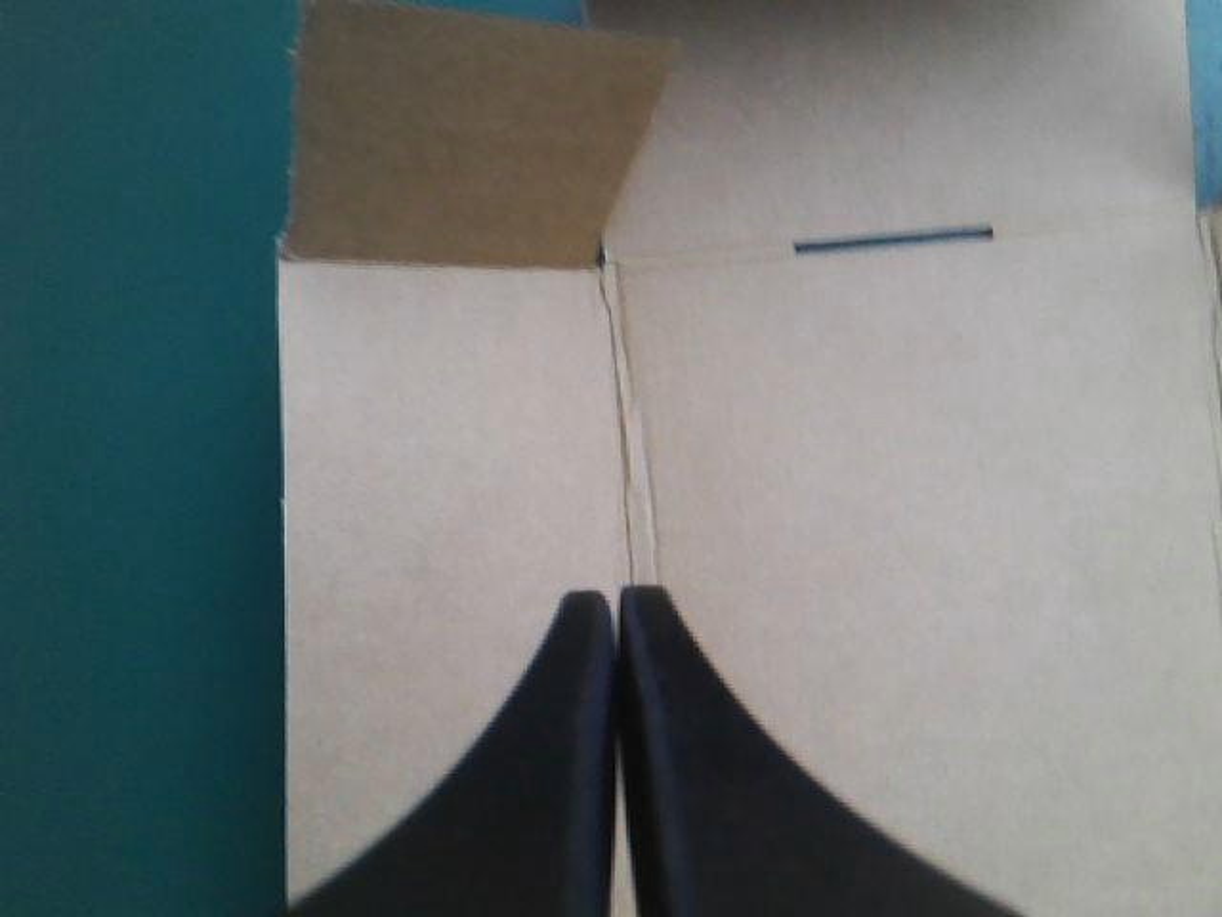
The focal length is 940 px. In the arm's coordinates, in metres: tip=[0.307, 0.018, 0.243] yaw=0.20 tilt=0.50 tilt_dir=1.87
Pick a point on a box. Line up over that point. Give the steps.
Box: at (871, 390)
Where the gripper would land: (639, 584)
Offset right in the image ≈ 0.075 m
Offset up in the image ≈ 0.059 m
Image right, in the arm's axes = (cos(yaw), sin(yaw)) = (cos(0.20), sin(0.20)) = (0.980, 0.199)
Image up, in the arm's axes = (-sin(yaw), cos(yaw)) = (-0.199, 0.980)
Move = offset right × image right + offset up × image up = 0.075 × (0.980, 0.199) + 0.059 × (-0.199, 0.980) = (0.062, 0.073) m
Target = tip + move = (0.307, 0.018) + (0.062, 0.073) = (0.369, 0.091) m
Length of the move = √(0.062² + 0.073²) = 0.096 m
Lined up to begin with (within 0.02 m)? 0.096 ≥ 0.02, so no
